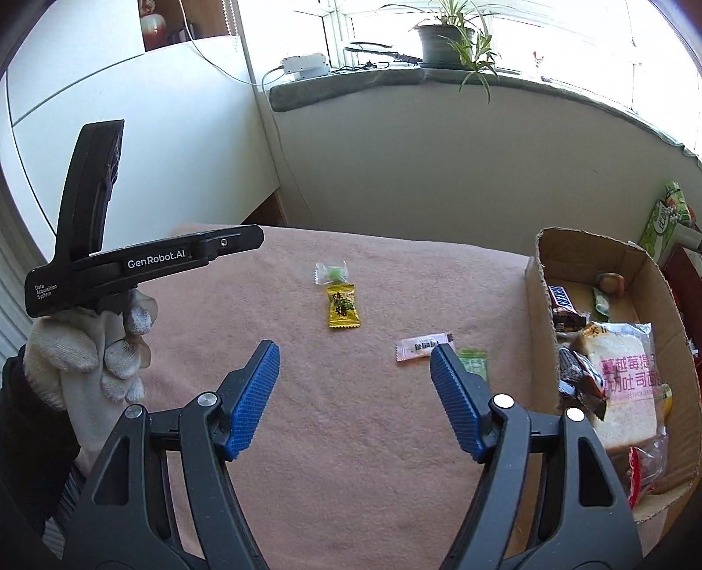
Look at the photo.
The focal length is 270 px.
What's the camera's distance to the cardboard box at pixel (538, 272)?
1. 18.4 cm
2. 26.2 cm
1
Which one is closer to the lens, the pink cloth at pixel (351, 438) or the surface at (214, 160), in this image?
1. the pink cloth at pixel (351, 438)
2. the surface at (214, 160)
1
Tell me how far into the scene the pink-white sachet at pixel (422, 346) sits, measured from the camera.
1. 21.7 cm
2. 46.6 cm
1
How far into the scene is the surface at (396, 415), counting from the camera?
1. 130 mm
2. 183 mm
2
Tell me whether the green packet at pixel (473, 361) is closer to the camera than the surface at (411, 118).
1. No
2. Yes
2
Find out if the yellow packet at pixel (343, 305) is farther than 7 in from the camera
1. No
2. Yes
2
